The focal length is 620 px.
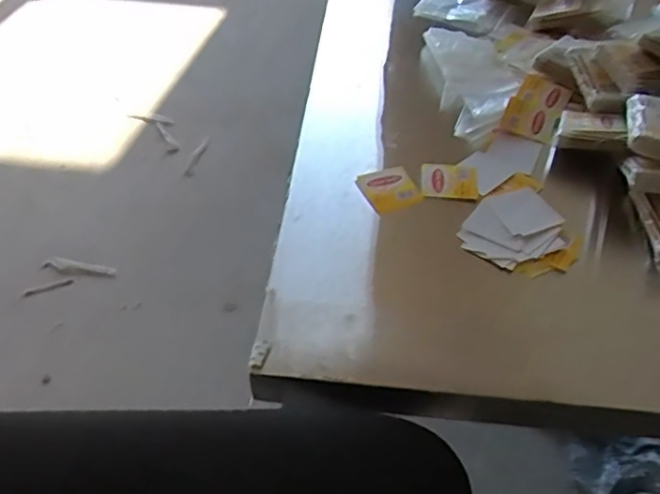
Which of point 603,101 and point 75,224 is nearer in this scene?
point 603,101

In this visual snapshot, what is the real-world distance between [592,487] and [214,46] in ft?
4.32

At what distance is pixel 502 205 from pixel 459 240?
0.05m

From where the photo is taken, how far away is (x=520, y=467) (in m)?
0.78

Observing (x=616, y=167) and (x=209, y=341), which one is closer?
(x=616, y=167)

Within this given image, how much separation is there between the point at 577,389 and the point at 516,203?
15.4 centimetres

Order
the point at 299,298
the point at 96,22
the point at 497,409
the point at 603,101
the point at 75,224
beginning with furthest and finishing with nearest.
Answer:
the point at 96,22 > the point at 75,224 > the point at 603,101 > the point at 299,298 > the point at 497,409

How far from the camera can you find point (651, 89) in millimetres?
494

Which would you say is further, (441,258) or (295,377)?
(441,258)

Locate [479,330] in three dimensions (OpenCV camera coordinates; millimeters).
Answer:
(94, 53, 389)

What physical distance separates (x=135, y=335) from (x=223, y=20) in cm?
95.7

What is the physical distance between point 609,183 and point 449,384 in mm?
245

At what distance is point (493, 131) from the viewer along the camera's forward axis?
53.7 centimetres

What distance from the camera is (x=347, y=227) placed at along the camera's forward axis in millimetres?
455

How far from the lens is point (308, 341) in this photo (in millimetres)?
382

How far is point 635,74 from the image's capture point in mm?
521

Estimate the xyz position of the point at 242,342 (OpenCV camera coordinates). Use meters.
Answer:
(-0.134, 0.147, 0.948)

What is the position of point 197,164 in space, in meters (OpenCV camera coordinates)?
(-0.254, -0.158, 1.187)

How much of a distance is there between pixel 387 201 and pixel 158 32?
132.1 cm

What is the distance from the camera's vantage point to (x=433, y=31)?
621 mm

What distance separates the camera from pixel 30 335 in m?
0.94

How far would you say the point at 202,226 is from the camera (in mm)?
1094

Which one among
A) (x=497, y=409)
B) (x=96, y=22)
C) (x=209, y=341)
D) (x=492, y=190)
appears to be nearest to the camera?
(x=497, y=409)
